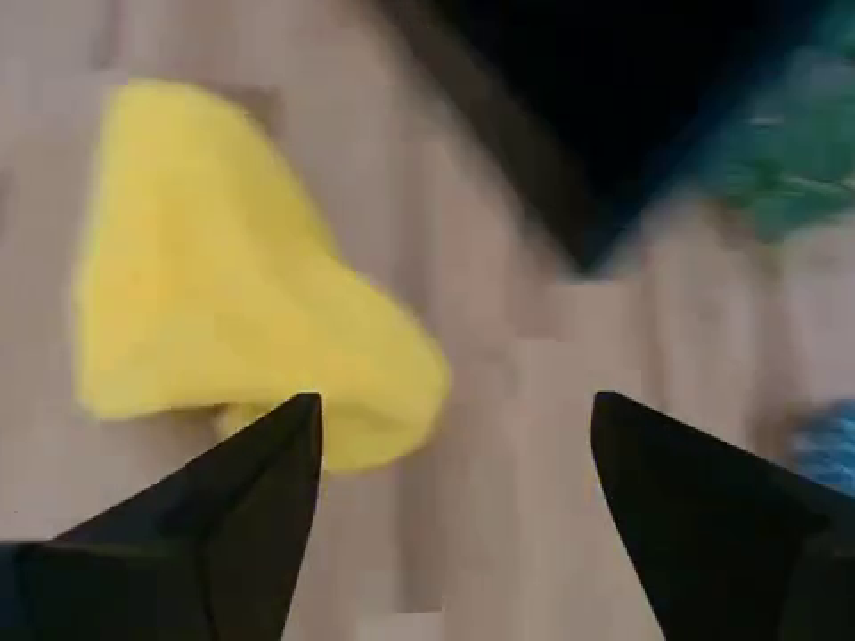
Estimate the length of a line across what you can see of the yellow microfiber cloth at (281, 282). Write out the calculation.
Real span ≈ 15.2 cm
Edge pixels: (83, 238), (403, 310)
Apparent span = √((403 − 83)² + (310 − 238)²) = 328 px
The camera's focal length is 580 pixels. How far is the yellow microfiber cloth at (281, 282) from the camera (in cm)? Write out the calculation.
Depth = focal length × real span ÷ apparent span = 580 × 15.2 ÷ 328 = 26.9 cm
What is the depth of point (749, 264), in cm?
33.7
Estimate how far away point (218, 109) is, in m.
0.290
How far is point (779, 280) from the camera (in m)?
0.338
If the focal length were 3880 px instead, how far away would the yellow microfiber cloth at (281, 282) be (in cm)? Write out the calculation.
Depth = focal length × real span ÷ apparent span = 3880 × 15.2 ÷ 328 = 179.8 cm
